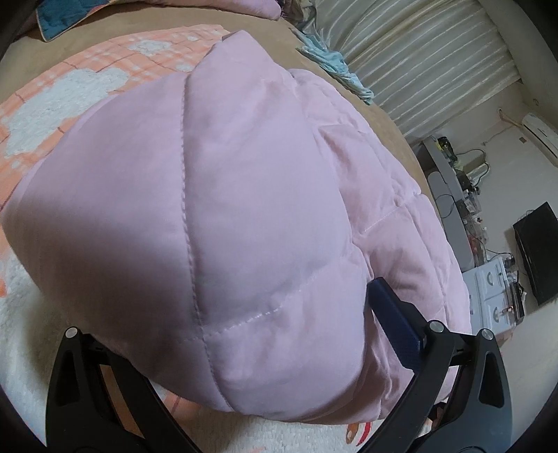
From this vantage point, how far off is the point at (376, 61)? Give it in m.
1.72 m
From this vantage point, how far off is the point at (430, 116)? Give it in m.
1.93 m
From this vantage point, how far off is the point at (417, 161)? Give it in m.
1.25 m
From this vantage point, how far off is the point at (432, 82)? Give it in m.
1.61 m
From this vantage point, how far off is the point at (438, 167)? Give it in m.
1.84 m
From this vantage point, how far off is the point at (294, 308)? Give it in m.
0.07 m
